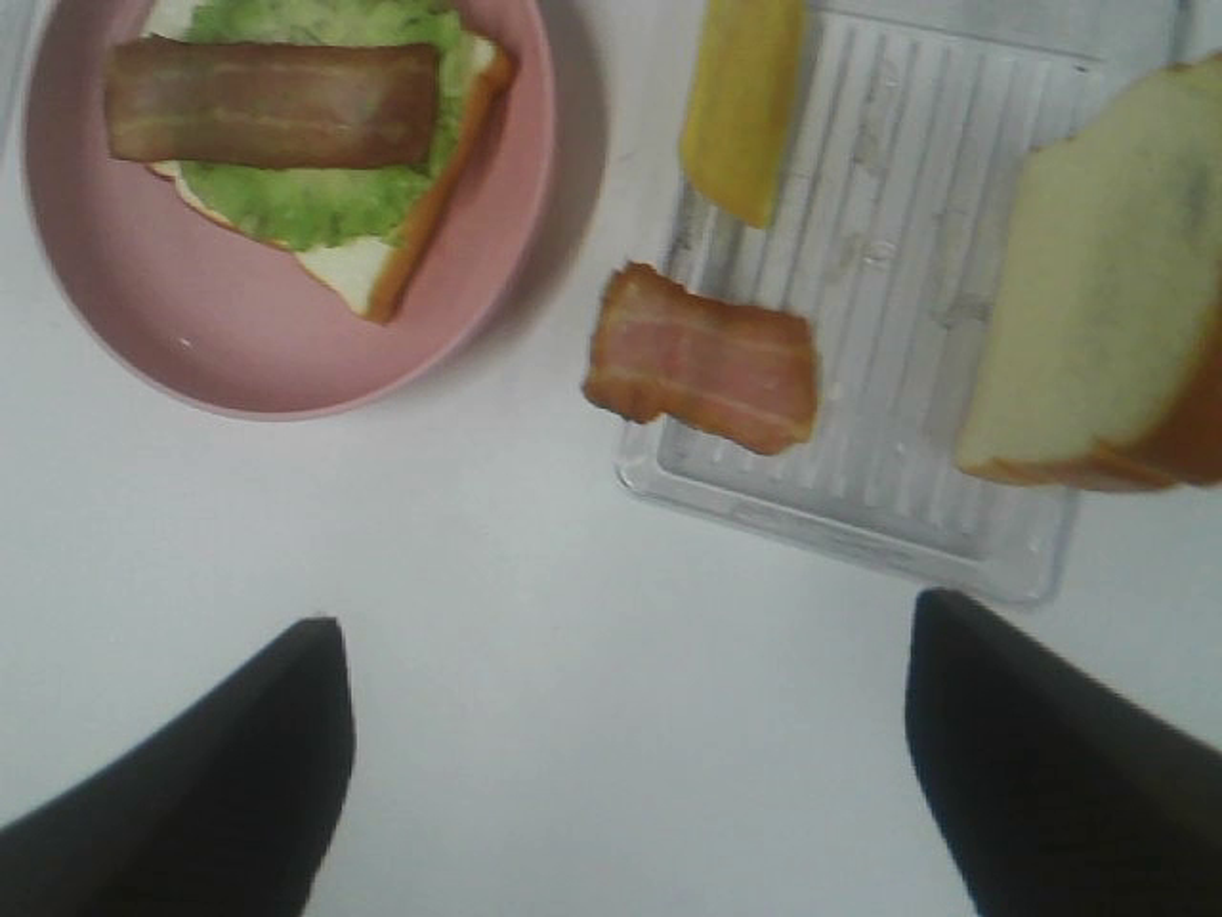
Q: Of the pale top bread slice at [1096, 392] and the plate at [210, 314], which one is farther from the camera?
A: The plate
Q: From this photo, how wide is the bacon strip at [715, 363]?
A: 45 millimeters
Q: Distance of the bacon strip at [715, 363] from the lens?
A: 321 millimeters
